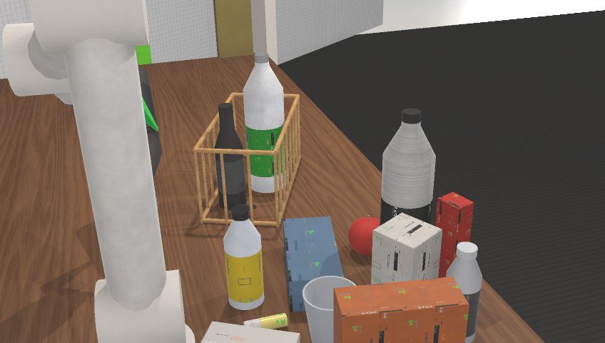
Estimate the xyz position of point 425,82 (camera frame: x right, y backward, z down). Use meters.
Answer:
(0.853, -4.440, -0.615)

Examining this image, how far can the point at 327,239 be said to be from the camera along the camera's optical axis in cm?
116.2

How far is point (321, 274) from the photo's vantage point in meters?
1.065

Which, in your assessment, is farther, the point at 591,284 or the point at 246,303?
the point at 591,284

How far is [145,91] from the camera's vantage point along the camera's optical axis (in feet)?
4.035

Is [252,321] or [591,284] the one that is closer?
[252,321]

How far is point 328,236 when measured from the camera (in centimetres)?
116.9

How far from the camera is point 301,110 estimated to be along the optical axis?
1.934 metres

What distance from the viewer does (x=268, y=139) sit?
55.29 inches

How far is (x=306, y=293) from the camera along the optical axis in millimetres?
988

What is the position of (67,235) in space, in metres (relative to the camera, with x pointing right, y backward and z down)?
(-0.482, -1.313, 0.131)

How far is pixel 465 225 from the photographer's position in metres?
1.057

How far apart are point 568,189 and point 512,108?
1079 millimetres

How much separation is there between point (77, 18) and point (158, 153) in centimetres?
50.5

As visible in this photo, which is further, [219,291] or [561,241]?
[561,241]

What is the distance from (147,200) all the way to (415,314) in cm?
36.7

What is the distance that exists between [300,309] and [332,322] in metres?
0.137
